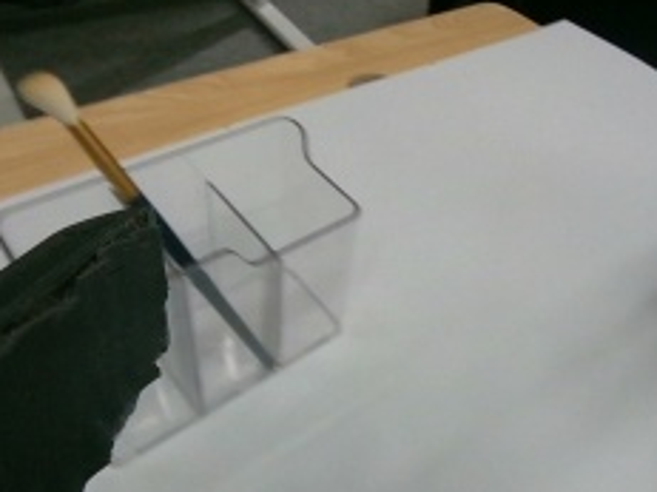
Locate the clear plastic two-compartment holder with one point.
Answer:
(234,254)

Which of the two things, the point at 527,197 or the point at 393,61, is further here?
the point at 393,61

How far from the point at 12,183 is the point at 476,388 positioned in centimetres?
32.1

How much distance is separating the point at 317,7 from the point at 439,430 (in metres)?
1.827

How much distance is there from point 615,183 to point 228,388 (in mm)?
314

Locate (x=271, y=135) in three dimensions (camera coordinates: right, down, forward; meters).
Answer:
(-0.026, -0.052, 0.292)

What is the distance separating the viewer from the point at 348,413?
0.301 meters

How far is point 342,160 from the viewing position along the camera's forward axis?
0.432 meters

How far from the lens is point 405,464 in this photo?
28.4 centimetres

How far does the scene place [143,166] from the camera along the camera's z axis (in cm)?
26.6

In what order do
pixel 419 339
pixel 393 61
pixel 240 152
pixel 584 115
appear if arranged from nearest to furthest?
pixel 240 152 < pixel 419 339 < pixel 584 115 < pixel 393 61

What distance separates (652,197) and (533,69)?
0.582 feet

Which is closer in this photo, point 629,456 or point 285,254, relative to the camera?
point 285,254

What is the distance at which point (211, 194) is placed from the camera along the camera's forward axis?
0.291 meters

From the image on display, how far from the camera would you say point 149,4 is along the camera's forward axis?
72.41 inches

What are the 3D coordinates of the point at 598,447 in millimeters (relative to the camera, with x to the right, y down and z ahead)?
(133, 99, 293)

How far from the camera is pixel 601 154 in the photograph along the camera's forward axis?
0.459 meters

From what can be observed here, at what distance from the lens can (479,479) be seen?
281mm
